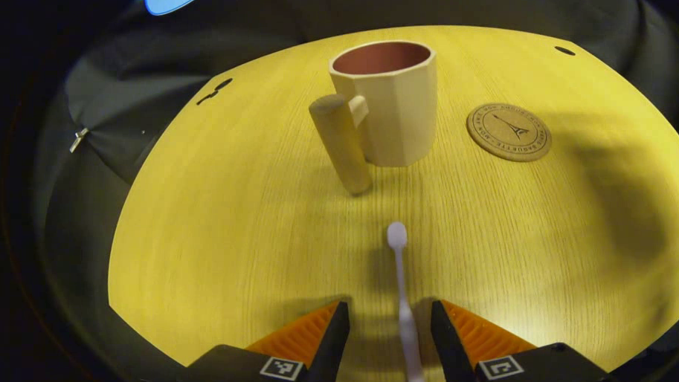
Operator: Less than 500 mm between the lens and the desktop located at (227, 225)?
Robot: yes
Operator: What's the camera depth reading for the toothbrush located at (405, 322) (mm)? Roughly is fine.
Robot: ~129 mm
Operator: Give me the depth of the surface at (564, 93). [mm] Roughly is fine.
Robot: ~199 mm
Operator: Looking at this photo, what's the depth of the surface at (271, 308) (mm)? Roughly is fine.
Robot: ~167 mm
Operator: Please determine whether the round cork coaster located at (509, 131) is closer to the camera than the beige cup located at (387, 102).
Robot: no
